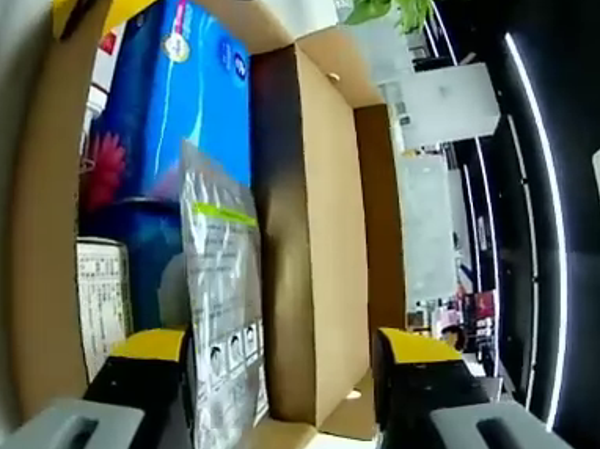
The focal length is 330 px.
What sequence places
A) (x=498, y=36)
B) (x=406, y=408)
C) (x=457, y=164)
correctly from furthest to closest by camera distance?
(x=457, y=164) → (x=498, y=36) → (x=406, y=408)

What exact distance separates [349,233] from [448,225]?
80.1 centimetres

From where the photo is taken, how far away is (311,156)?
0.24 meters

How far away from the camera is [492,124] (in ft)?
14.63

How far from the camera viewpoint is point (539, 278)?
382.8cm

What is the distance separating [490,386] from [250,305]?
11.750ft

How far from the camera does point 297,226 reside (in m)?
0.23

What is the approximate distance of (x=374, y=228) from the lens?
1.159ft

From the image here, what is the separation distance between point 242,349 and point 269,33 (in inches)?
8.78

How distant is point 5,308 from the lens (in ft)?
0.34

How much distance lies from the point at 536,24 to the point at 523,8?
282 millimetres

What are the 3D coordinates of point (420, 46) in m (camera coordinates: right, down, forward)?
(2.119, -2.942, 4.792)

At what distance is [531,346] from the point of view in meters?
3.96

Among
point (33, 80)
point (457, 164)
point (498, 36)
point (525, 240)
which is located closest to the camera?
point (33, 80)

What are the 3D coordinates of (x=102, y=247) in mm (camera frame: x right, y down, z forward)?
(-71, 10, 106)

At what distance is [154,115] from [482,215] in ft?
18.92

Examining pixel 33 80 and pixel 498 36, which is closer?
pixel 33 80

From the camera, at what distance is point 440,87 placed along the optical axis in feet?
15.22

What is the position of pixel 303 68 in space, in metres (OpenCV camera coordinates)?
(0.005, -0.127, 0.250)

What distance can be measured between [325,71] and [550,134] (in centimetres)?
394.3

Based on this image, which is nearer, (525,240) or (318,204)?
(318,204)

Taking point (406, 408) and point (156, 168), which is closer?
point (406, 408)

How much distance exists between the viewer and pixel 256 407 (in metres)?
0.19
